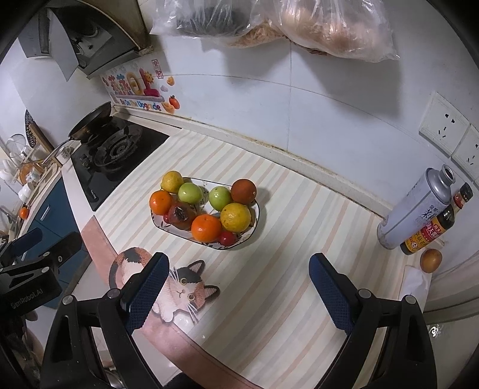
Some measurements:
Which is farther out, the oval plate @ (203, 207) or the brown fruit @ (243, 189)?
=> the oval plate
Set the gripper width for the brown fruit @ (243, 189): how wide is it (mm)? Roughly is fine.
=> approximately 53 mm
